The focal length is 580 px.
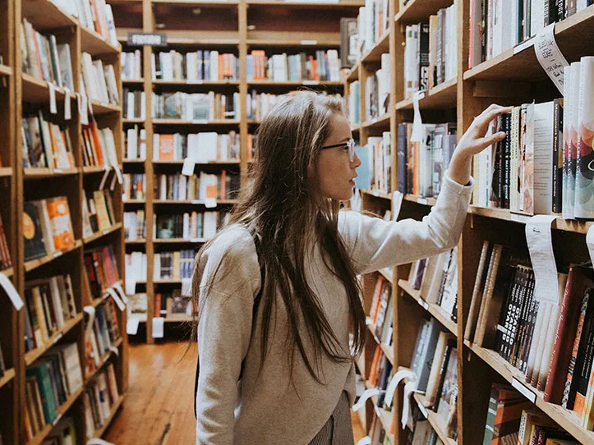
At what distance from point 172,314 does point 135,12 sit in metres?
2.79

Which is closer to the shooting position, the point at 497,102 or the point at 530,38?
the point at 530,38

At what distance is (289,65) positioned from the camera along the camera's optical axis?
17.0ft

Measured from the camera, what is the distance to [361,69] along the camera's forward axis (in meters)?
3.28

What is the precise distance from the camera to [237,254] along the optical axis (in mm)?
1300

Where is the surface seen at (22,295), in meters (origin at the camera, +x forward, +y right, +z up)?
(2.14, -0.99, -0.27)

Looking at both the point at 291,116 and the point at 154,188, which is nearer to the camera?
the point at 291,116

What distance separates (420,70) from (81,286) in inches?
74.4

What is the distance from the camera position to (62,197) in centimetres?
273

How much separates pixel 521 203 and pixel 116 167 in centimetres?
273

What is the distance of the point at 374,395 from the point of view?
270 centimetres

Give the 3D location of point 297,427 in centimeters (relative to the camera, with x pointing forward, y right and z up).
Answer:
(135, 0, -48)

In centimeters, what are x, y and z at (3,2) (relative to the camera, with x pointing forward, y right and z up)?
(204, -100, 75)

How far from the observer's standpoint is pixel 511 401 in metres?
1.44

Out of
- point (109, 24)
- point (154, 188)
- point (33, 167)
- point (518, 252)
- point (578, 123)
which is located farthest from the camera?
point (154, 188)

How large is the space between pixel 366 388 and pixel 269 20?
3.68m

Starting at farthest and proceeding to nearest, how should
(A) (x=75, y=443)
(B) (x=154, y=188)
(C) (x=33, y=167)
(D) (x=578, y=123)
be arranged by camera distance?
(B) (x=154, y=188) > (A) (x=75, y=443) > (C) (x=33, y=167) > (D) (x=578, y=123)

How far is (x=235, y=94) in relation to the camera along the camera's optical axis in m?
5.20

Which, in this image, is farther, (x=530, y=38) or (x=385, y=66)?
(x=385, y=66)

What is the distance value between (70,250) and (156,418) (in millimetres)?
1301

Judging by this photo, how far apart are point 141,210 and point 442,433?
401cm

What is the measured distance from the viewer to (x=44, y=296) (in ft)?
8.13

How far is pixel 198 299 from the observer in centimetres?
141
